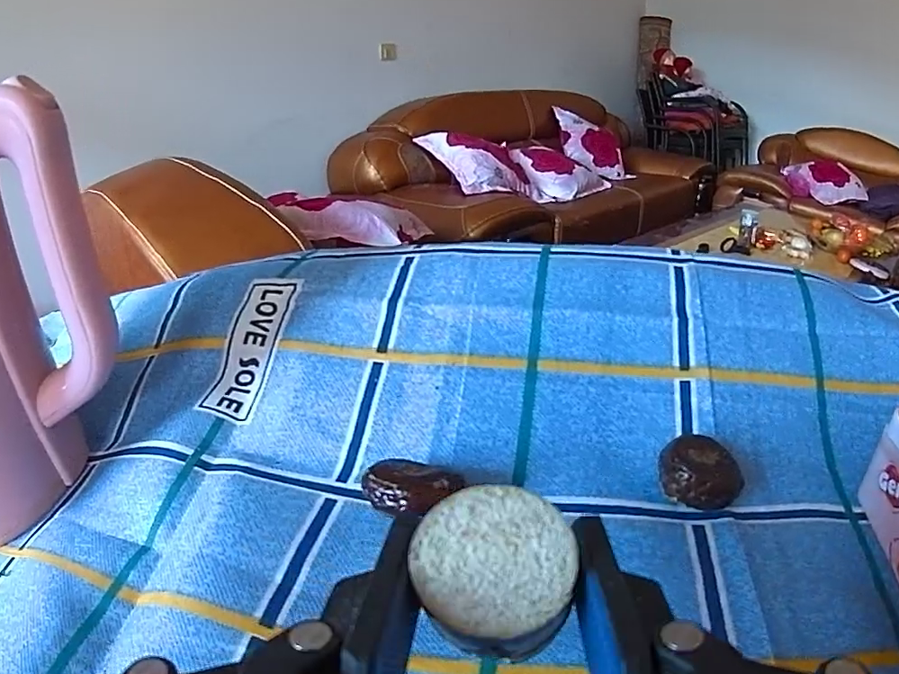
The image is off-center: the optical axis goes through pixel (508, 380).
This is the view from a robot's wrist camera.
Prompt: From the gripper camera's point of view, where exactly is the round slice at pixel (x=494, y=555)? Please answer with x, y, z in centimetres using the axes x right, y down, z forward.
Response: 0.0, 3.0, 9.9

